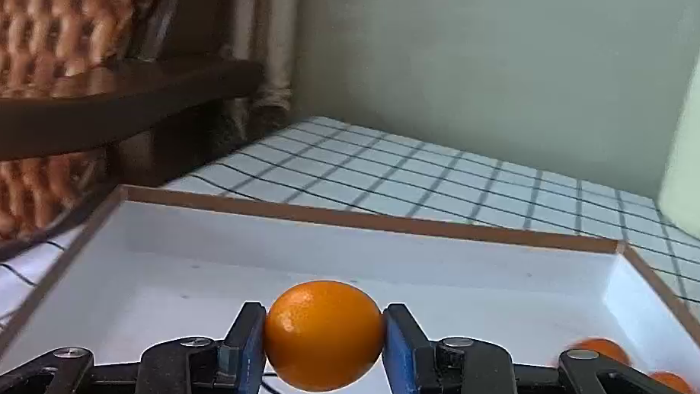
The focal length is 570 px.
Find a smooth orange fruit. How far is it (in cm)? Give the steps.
Pixel: (324, 329)
Edges: (324, 280), (324, 391)
Size in pixels = 391 - 280 = 111 px
Physical size ≈ 2.8 cm
Depth = focal length * physical size / size in pixels = 570 * 2.8 / 111 = 14.4 cm
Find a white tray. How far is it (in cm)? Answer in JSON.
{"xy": [167, 264], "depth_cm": 34.3}
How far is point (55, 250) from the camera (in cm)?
34.6
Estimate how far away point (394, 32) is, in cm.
69.8
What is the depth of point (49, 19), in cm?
62.5
